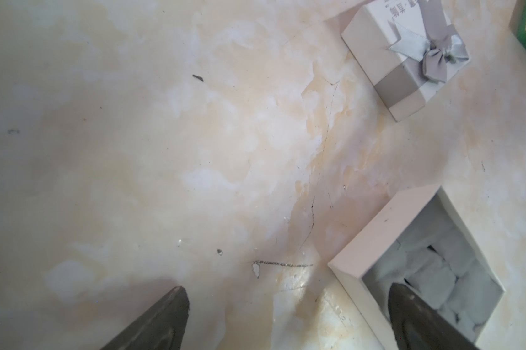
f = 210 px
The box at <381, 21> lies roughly 16.6 cm from the fingertips.
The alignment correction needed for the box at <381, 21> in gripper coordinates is 6.2 cm right and 11.2 cm up.
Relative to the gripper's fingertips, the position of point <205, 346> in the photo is lower.
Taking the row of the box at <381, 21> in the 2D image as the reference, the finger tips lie below it.
